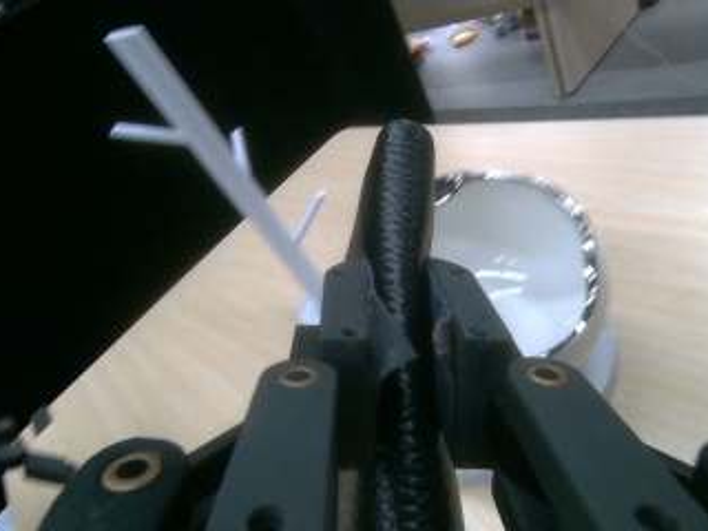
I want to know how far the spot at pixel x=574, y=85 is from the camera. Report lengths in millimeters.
Roughly 1820 mm from the viewpoint.
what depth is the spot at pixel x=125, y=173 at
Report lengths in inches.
Close to 37.4 in.
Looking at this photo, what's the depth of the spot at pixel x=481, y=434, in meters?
0.078 m, roughly.
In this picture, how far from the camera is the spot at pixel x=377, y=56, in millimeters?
Depth: 1352 mm.
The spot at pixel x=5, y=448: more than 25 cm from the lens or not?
yes
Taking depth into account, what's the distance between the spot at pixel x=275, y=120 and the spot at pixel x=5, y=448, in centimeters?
Straight line: 98.3 cm.
